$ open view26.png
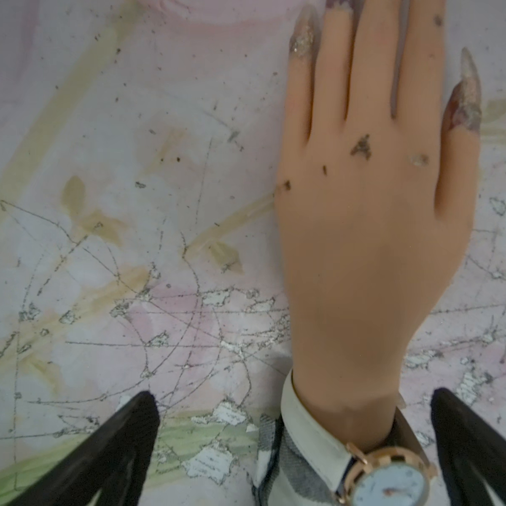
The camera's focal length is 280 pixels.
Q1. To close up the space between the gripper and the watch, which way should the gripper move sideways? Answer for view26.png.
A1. right

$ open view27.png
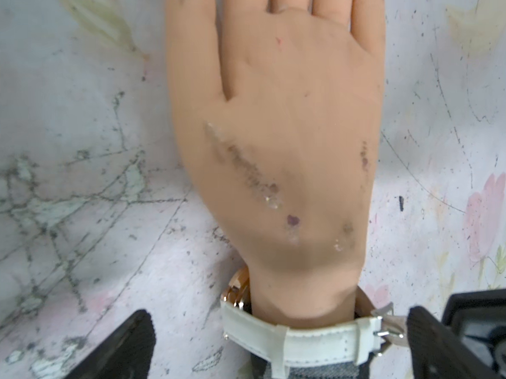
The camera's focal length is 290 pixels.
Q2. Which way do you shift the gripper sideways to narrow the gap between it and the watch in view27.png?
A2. right

